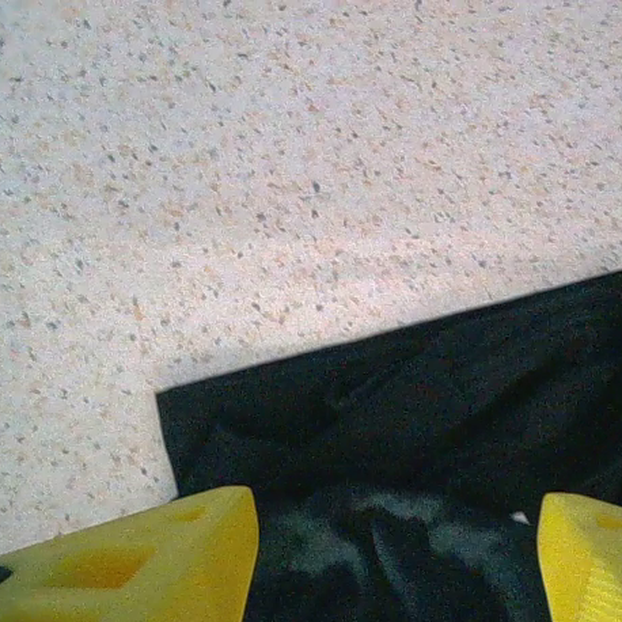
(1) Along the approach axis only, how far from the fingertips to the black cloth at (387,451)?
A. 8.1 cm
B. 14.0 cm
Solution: A
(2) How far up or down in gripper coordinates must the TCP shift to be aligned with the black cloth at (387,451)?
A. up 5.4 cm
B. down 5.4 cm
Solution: B
